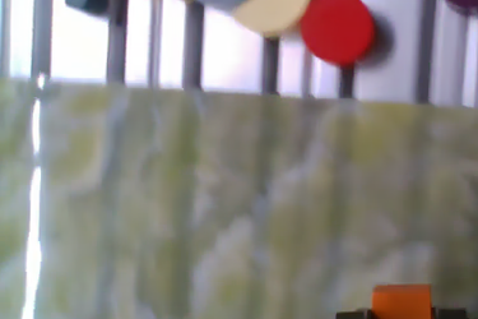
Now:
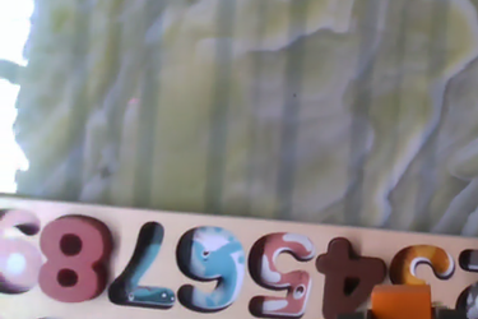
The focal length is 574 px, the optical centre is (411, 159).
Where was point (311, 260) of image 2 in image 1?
out of view
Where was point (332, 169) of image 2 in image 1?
out of view
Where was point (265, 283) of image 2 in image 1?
out of view
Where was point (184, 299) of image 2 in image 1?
out of view
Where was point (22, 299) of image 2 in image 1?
out of view
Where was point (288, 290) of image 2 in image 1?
out of view
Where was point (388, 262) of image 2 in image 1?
out of view
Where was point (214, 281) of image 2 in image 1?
out of view
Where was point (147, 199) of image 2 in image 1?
out of view
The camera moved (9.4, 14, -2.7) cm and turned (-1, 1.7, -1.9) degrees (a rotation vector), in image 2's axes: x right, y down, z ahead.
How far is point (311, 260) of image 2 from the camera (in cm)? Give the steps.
Same point in image 1: out of view, so can't triangulate
Depth by eye ≈ 32.3 cm
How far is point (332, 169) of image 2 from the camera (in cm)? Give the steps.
Same point in image 1: out of view, so can't triangulate
Depth by eye ≈ 32.9 cm
